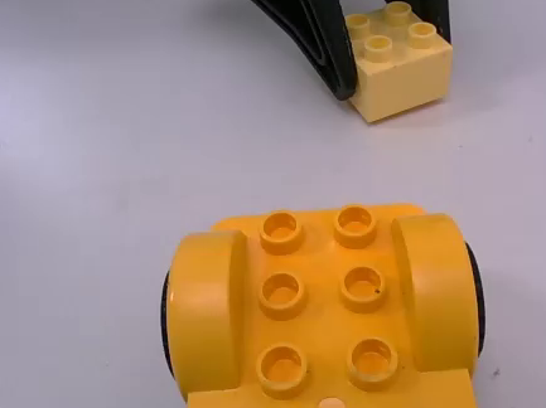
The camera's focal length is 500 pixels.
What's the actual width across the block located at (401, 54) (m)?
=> 0.032
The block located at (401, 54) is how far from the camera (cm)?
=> 16.2
